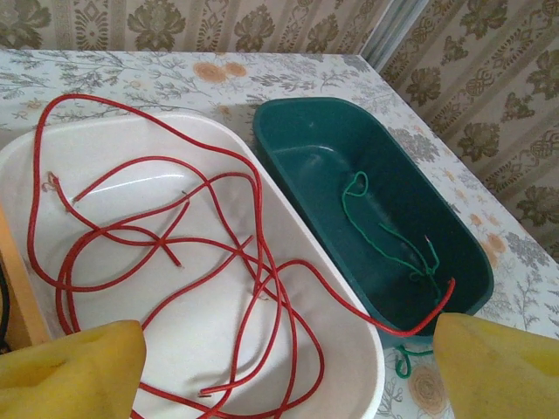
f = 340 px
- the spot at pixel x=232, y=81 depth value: 17 in.
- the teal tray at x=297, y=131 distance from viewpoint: 14 in.
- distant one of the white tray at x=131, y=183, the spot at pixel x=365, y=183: The spot at pixel x=365, y=183.
